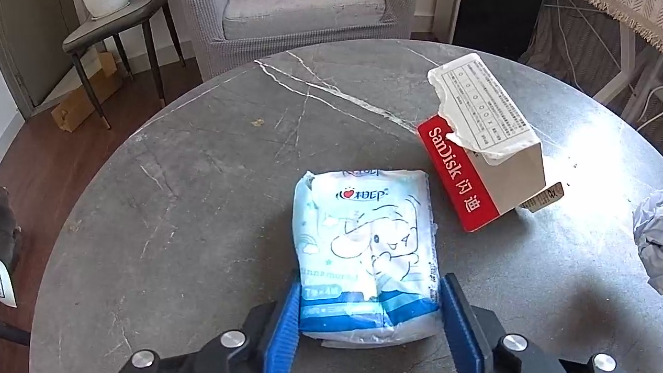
the grey armchair vs the pale blue plastic tissue pack farther = the grey armchair
the pale blue plastic tissue pack breadth = 52 millimetres
